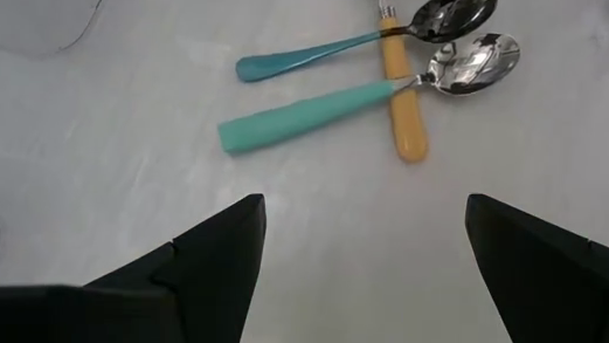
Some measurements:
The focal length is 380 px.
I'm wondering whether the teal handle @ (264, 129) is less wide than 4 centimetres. yes
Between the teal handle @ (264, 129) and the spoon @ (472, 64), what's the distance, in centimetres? ~13.9 centimetres
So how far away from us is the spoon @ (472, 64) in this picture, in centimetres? ~24.3 centimetres
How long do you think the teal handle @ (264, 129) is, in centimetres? ~11.4 centimetres
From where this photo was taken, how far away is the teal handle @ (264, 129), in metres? ~0.236 metres
